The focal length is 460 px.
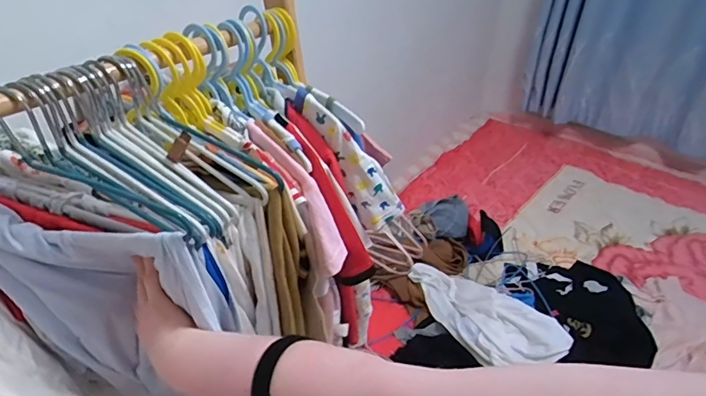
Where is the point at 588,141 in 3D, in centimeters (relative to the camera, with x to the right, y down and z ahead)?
(105.4, -25.3, 207.9)

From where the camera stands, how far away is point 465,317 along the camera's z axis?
1214 mm

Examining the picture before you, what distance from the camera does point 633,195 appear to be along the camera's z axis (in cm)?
179.4

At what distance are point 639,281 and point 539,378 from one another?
1383 millimetres

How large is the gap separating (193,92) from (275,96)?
0.099 m

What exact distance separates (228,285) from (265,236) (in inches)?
2.71

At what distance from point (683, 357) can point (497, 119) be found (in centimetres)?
139.6

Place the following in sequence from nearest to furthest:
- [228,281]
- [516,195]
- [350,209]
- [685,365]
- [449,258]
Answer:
[228,281] → [350,209] → [685,365] → [449,258] → [516,195]

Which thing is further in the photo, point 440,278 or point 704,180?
point 704,180

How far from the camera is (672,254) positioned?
1.492 meters

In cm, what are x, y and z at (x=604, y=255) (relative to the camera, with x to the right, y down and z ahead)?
(84.5, 19.2, 156.0)

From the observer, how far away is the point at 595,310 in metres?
1.236

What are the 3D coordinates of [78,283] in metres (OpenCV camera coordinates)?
(-0.317, 0.099, 0.538)

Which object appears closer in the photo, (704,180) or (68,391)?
(68,391)

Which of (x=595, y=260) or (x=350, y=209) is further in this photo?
(x=595, y=260)

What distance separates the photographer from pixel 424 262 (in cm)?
141.2

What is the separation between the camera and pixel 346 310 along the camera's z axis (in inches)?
29.59

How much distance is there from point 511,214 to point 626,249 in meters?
0.386

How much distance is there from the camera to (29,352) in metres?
0.525

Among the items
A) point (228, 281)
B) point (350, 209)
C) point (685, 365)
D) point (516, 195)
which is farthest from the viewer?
point (516, 195)

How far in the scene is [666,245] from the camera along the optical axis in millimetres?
1606

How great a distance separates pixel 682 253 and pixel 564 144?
28.28 inches

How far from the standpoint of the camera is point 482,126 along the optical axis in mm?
2394
